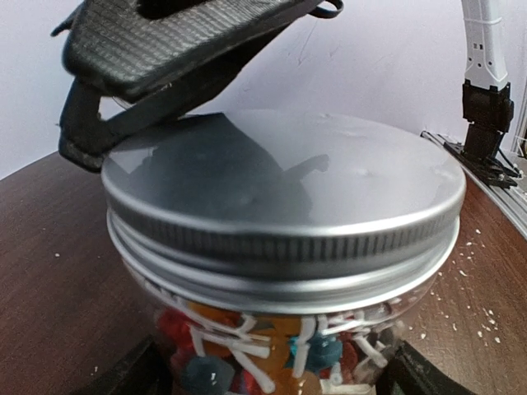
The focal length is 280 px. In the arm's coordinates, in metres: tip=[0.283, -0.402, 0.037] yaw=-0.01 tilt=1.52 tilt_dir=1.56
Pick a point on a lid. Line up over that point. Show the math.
Lid: at (273, 250)
Going straight down, the gripper lands at: (271, 383)
Offset right in the image ≈ -0.002 m
Offset up in the image ≈ -0.023 m, ignoring height (the point only appears above the landing spot because of the viewpoint)
Image right, in the arm's axes = (cos(yaw), sin(yaw)) = (cos(-0.01), sin(-0.01)) = (1.000, -0.010)
Image up, in the arm's axes = (-sin(yaw), cos(yaw)) = (0.010, 1.000)
Move = offset right × image right + offset up × image up = -0.002 × (1.000, -0.010) + (-0.023) × (0.010, 1.000) = (-0.002, -0.023) m
New position = tip + move = (0.283, -0.402) + (-0.002, -0.023) = (0.281, -0.425) m
Length of the move = √((-0.002)² + (-0.023)²) = 0.023 m
Lined up already (within 0.02 m)? 0.023 ≥ 0.02, so no
